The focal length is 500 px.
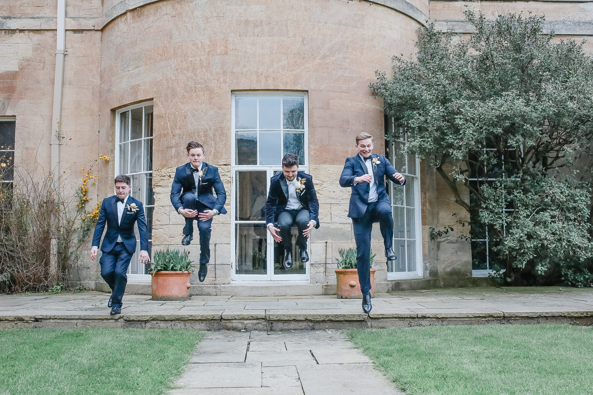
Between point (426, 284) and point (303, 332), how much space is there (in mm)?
4425

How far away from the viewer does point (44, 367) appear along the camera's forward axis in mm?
3469

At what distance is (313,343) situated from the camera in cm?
451

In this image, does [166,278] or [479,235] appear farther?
[479,235]

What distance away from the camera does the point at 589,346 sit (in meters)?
4.06

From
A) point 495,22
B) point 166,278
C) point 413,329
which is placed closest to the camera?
point 413,329

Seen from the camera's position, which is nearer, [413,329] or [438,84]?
[413,329]

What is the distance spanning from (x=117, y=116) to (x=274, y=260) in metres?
3.91

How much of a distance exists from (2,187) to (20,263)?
4.97ft

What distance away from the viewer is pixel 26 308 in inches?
235

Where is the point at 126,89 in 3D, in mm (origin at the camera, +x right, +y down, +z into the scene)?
(-2922, -1846, 8594)

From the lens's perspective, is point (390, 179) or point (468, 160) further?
point (468, 160)

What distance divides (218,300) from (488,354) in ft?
13.2

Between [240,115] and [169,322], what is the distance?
3890 millimetres

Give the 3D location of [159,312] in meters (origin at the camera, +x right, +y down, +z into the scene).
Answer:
(-1.50, 1.25, 5.48)

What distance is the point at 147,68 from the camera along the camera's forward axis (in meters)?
8.36

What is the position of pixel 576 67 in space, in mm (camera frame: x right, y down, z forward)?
(4490, -2090, 8023)

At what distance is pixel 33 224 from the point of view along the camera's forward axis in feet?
29.0

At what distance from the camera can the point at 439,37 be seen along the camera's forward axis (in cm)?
855

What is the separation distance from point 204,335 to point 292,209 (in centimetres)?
160

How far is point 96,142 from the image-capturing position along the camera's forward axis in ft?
30.0

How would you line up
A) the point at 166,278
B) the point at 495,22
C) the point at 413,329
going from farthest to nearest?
the point at 495,22
the point at 166,278
the point at 413,329

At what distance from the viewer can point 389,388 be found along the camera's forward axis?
10.2ft
